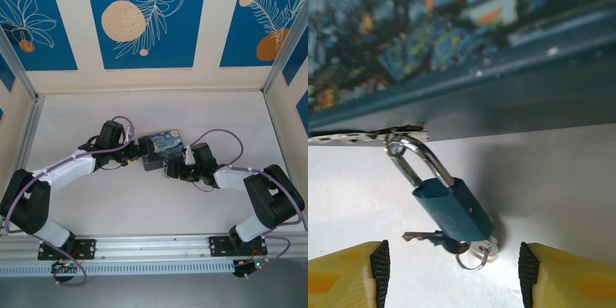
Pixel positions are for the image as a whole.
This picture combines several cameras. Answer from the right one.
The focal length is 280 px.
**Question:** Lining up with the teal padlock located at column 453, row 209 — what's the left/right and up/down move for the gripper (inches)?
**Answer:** Left by 0.0 in; up by 0.5 in

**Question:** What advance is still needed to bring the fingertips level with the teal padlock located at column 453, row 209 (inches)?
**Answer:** Around 0.4 in

